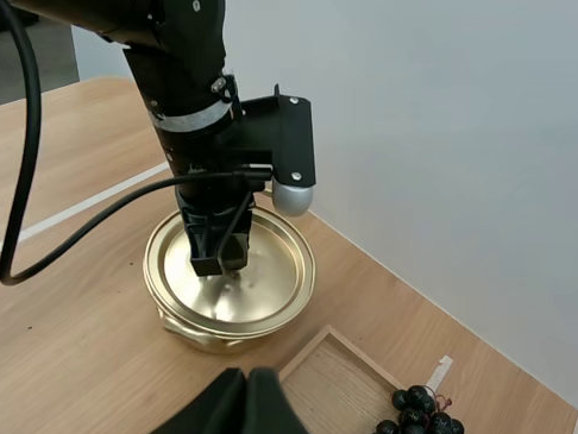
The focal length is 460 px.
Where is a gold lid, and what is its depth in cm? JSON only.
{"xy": [249, 302], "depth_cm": 44.0}
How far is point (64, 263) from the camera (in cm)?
49.8
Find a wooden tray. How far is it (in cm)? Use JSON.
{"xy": [339, 391], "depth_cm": 47.3}
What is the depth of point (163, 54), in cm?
26.4
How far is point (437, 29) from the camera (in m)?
0.418
